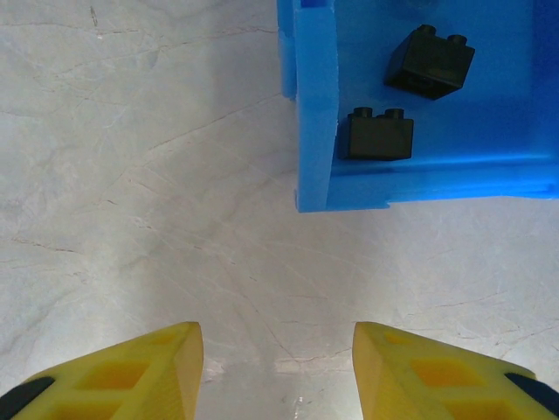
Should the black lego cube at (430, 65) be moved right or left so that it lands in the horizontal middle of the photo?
left

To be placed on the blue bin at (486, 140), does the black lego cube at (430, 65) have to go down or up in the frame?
down

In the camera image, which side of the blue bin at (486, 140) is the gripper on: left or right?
left

